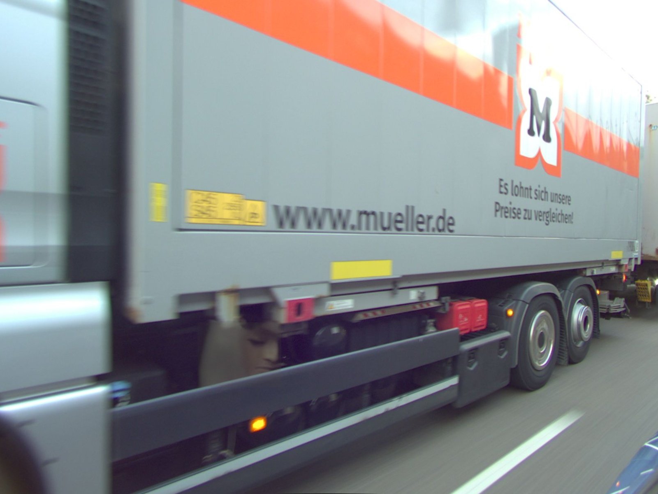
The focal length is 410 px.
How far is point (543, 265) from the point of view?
417 cm

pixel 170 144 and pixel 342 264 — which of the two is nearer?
pixel 170 144

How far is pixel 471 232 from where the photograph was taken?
126 inches

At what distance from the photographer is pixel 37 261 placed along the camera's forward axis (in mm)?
1438

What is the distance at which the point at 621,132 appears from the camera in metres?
5.49

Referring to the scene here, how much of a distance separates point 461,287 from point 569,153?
70.9 inches

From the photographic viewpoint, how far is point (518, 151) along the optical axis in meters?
3.65

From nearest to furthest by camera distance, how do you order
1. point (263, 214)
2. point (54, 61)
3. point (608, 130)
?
point (54, 61) → point (263, 214) → point (608, 130)

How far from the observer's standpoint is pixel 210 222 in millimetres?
1776

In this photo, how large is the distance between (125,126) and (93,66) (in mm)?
245

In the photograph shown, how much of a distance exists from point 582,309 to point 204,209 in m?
5.06

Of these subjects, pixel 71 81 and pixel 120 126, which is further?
pixel 120 126

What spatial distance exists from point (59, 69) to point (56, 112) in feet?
0.51

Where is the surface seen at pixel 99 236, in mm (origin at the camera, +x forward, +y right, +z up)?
(1568, -880, 37)

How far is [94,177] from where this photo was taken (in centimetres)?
159

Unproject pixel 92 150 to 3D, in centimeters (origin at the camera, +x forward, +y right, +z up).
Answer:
(157, -91, 36)

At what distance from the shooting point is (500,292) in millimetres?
4078

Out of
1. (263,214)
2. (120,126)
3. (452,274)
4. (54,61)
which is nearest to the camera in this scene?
(54,61)

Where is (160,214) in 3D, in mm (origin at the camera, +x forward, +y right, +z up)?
(1628, -671, 125)

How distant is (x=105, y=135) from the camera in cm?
161

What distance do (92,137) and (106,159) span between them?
0.09 metres

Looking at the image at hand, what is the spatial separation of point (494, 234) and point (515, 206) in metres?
0.36

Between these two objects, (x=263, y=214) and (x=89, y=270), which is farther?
(x=263, y=214)
